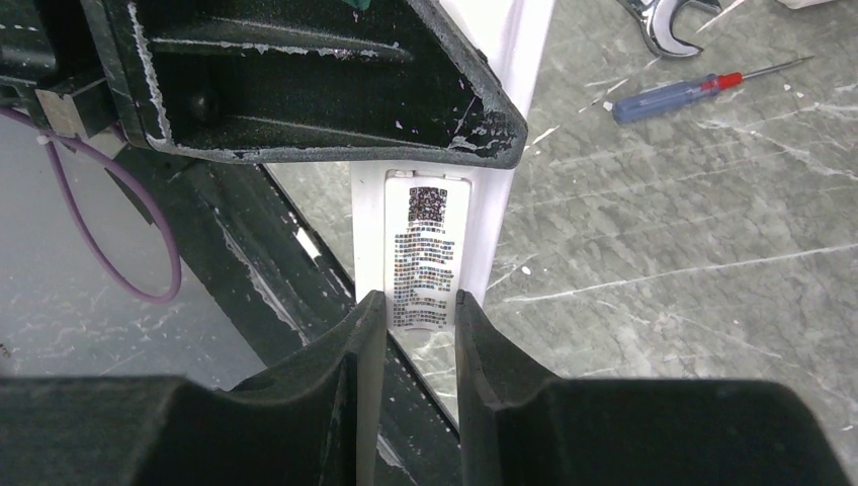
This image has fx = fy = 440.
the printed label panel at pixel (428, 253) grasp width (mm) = 24
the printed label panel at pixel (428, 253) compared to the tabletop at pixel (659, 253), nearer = printed label panel
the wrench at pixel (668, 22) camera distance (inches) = 12
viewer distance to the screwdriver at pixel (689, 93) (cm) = 31
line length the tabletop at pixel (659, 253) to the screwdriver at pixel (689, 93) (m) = 0.12
